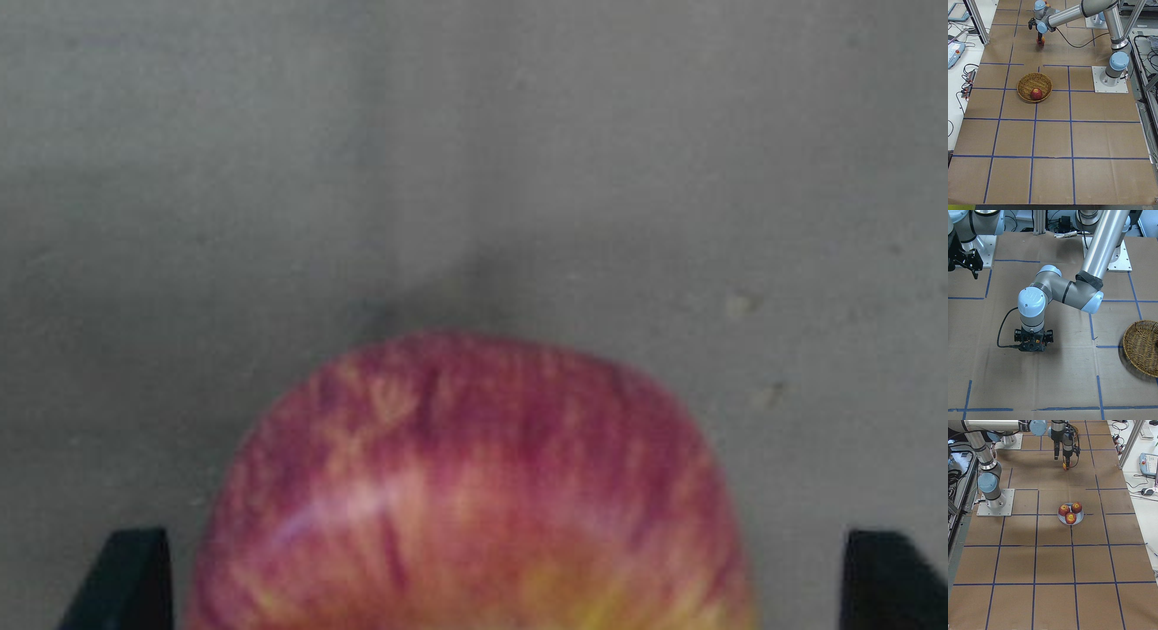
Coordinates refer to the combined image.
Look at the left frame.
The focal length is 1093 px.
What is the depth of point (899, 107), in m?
0.153
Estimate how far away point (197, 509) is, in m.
0.162
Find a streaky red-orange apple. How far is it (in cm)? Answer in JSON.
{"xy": [466, 581], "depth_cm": 10.4}
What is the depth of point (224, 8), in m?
0.152
